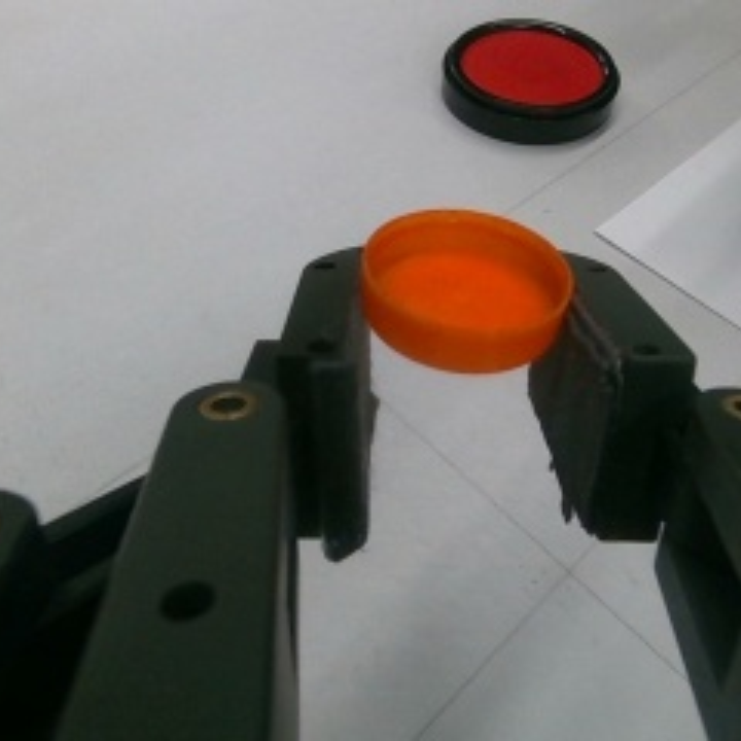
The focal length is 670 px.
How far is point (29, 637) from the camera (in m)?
0.060
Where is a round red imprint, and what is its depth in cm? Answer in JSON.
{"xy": [529, 66], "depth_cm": 25.9}
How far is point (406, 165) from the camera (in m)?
0.239
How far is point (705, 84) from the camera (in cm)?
27.8
